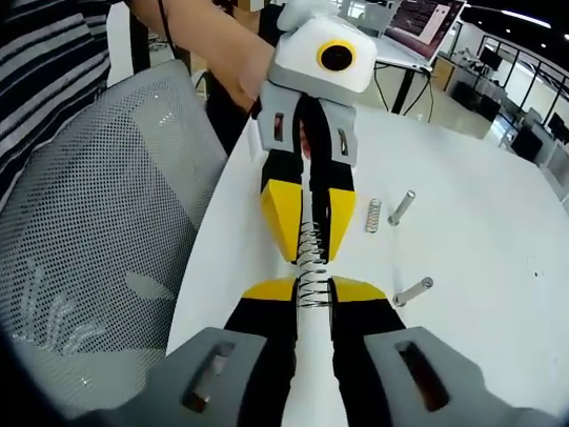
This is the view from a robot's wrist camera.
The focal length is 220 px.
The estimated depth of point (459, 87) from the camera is 288.1cm.
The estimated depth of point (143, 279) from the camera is 19.7cm.
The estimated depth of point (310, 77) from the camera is 14.0cm.
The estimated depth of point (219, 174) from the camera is 33.2cm.
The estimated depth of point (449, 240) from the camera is 27.9cm.
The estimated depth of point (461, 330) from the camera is 18.4cm.
